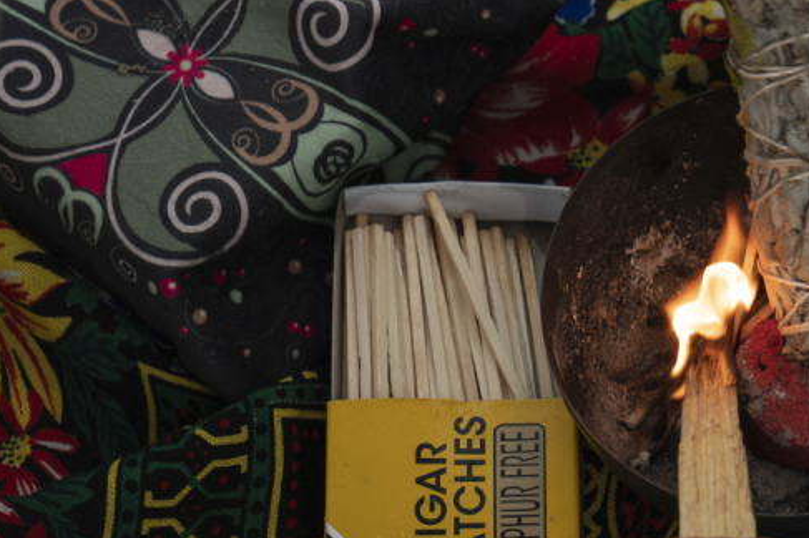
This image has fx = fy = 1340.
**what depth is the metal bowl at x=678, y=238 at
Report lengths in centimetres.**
Approximately 42.4 cm.

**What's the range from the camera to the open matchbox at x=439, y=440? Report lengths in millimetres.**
About 408 mm from the camera.

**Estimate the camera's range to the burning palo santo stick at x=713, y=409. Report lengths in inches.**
13.8 in.

